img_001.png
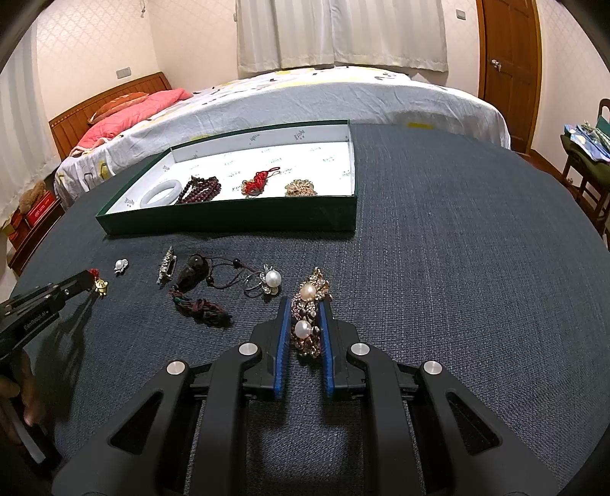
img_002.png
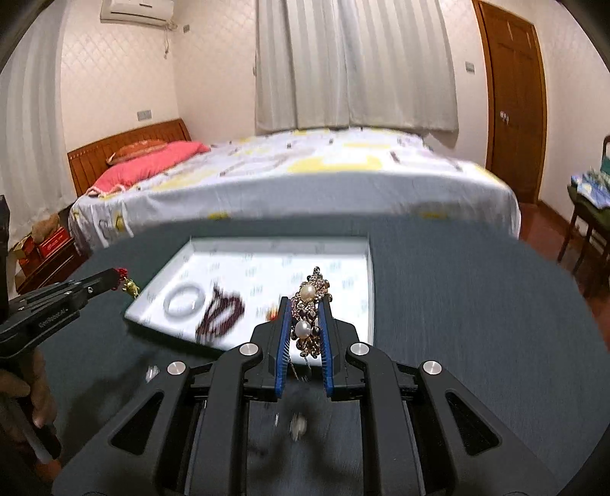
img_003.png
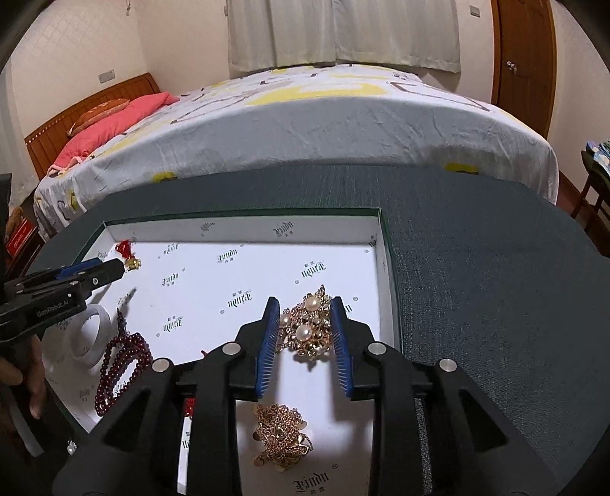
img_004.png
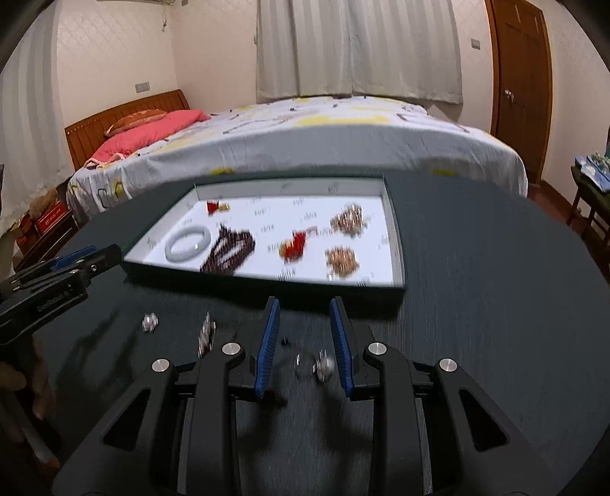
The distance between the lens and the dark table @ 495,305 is 16.7 cm.
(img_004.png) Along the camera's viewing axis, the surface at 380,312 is 18.5 cm out.
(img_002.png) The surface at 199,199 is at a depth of 65.1 cm.
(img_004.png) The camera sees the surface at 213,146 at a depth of 59.0 cm.
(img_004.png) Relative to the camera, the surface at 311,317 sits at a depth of 18.9 cm.
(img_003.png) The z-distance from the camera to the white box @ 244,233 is 20.0 cm.
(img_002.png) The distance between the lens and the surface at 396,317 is 25.7 cm.
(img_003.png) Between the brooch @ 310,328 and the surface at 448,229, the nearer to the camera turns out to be the brooch @ 310,328.
